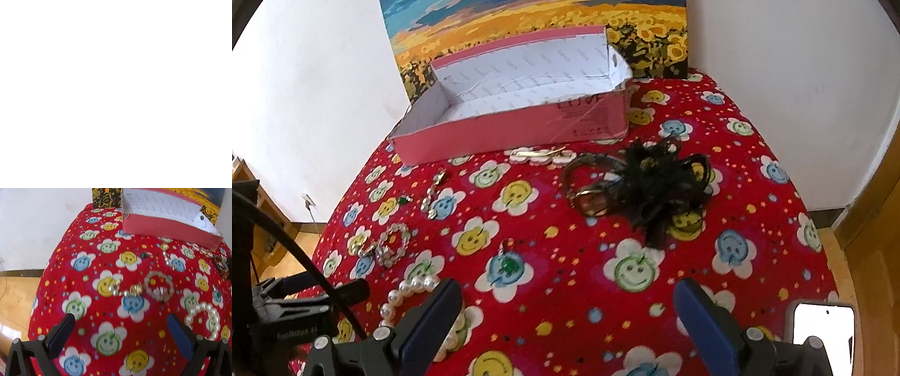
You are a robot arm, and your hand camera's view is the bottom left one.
I'm checking: the red smiley-flower cloth at (111, 313) further than 29 cm from the camera? Reply YES or NO.
NO

how far away is the open pink box at (166, 226) from the surface at (92, 208)
25.1 cm

Need depth of the surface at (113, 325) from the camera.
11.7 cm

Tell me whether the surface at (153, 235) is closer to the camera than the open pink box at (166, 226). Reply YES or NO.
NO

How far is the surface at (52, 266) from the red smiley-flower cloth at (111, 313)?
12.7 cm

Depth to the surface at (52, 266), please.
16.0 cm

Which is the more distant of the surface at (165, 347) and the surface at (92, 208)?
The surface at (92, 208)

camera to the surface at (169, 316) distance pls
9.7 cm

